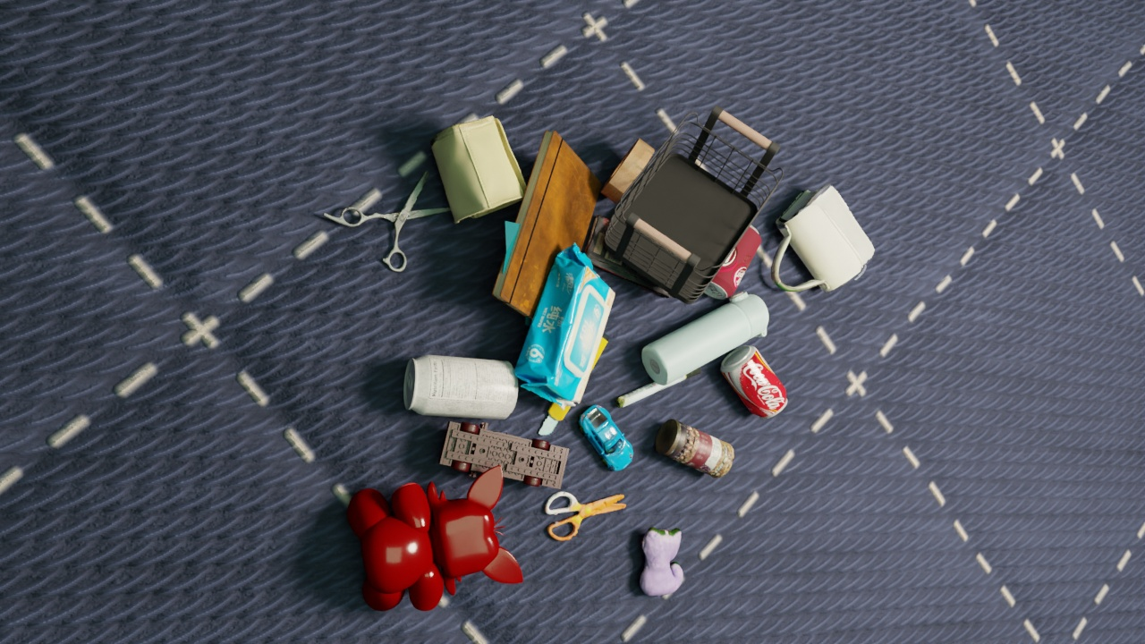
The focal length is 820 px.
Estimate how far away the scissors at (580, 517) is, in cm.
116.7
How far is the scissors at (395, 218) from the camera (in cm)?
107.9
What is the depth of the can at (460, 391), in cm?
107.1
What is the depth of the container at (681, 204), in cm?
115.3
